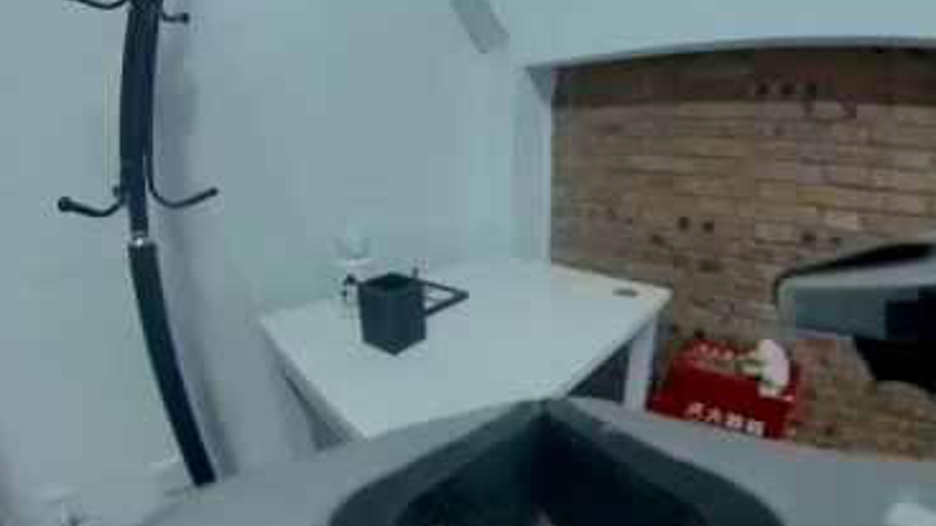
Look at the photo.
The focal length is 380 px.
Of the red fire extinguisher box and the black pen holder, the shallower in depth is the black pen holder.
